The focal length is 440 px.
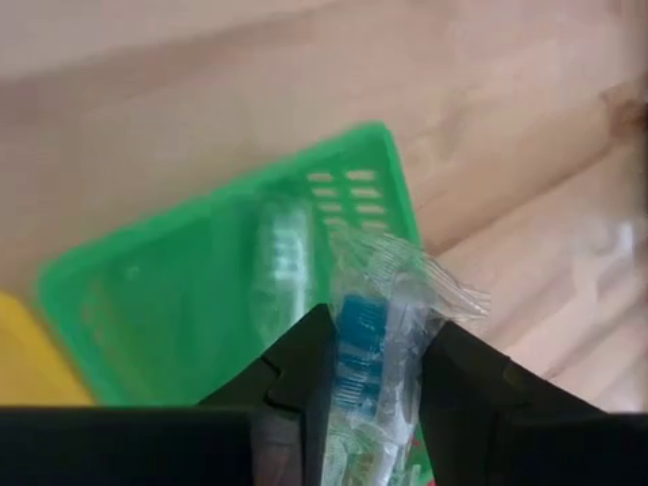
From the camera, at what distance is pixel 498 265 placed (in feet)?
0.907

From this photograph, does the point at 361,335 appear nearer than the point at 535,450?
No

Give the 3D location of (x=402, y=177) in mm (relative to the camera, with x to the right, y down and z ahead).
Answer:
(28, -23, 155)

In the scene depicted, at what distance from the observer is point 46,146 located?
14.9cm

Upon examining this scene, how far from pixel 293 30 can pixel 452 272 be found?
0.512 ft

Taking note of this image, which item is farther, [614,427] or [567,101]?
[567,101]

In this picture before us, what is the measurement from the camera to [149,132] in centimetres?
16.4

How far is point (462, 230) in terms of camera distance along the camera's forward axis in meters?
0.255

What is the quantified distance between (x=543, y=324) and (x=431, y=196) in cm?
15.1

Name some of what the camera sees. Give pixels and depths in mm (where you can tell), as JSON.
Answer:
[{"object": "clear-wrapped blue-and-white toothbrush", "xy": [361, 336]}, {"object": "green slotted plastic tray", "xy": [178, 317], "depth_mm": 178}]

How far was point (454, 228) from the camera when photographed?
0.823ft

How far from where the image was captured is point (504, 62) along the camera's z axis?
0.250 metres

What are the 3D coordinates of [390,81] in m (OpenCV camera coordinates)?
(0.033, -0.079, 0.214)

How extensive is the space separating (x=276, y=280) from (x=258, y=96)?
76 millimetres

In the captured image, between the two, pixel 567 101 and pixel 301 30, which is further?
pixel 567 101

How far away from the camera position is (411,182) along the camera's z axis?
0.230 metres

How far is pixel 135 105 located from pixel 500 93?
7.81 inches

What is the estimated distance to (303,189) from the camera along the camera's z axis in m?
0.192
